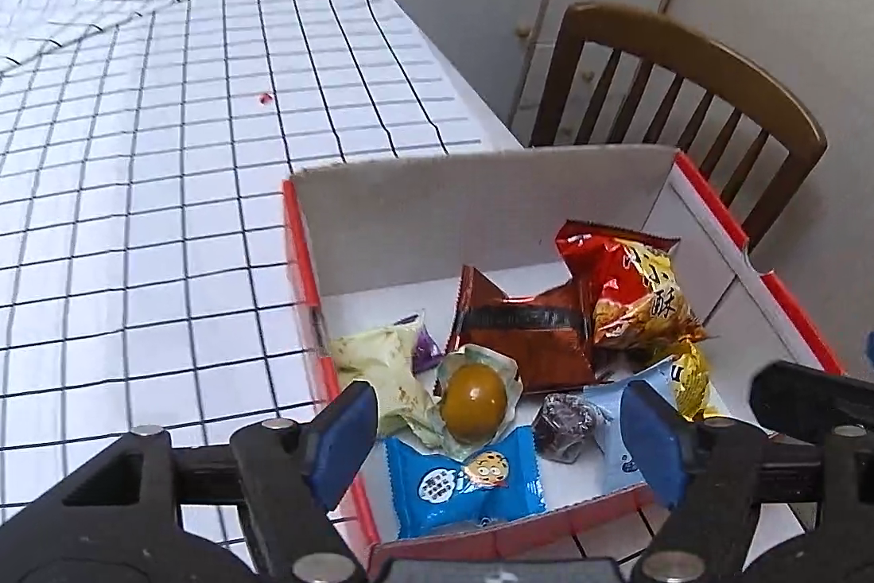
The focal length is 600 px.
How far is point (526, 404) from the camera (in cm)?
36.4
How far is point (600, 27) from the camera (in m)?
0.86
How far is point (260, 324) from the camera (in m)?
0.37
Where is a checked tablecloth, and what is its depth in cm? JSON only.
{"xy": [109, 167], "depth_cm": 43.0}
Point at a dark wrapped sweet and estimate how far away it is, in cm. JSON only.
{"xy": [566, 421], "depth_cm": 33.0}
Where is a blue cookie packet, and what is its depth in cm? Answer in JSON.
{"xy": [463, 481], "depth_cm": 28.5}
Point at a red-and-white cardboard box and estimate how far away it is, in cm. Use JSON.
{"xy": [304, 262], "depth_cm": 28.0}
